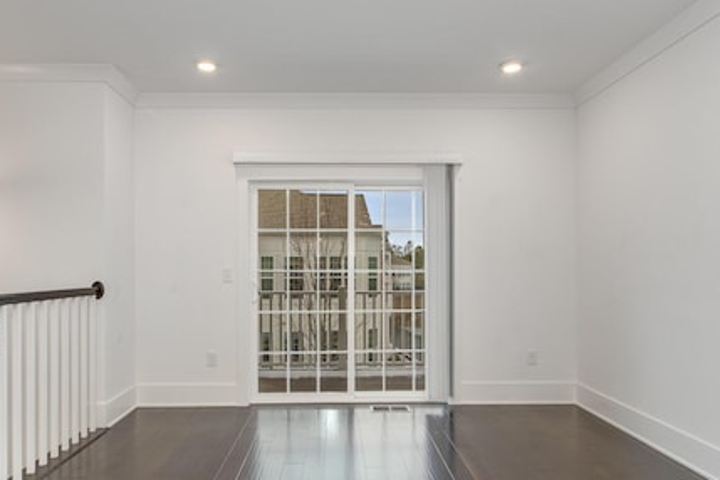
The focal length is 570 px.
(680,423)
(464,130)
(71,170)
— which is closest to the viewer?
(680,423)

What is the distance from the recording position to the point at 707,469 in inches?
123

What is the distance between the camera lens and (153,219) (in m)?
4.67

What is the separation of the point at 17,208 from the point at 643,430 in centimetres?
459

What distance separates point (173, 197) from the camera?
469 cm

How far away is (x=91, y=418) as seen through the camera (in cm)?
384

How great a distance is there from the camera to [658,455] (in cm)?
347

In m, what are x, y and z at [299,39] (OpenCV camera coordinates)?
(-0.39, -1.27, 3.64)

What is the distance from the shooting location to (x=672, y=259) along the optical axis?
3.54 metres

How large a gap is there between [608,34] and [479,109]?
1.33m

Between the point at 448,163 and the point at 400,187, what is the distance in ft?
1.52

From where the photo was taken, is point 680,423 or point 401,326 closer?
point 680,423

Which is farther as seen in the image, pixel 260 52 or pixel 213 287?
pixel 213 287

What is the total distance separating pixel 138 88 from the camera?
455 centimetres

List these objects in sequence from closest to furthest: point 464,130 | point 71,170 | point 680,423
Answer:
point 680,423 → point 71,170 → point 464,130

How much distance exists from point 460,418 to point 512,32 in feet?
9.02

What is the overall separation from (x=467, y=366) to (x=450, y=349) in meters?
0.20

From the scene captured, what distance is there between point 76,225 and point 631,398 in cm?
411

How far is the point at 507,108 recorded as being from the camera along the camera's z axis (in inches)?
193

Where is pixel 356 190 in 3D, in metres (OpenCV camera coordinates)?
(-0.03, -0.43, 4.99)

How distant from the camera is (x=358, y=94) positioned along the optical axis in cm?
476

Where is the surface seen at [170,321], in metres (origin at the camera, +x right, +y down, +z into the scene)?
(-1.58, 0.68, 4.64)

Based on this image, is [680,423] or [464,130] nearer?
[680,423]
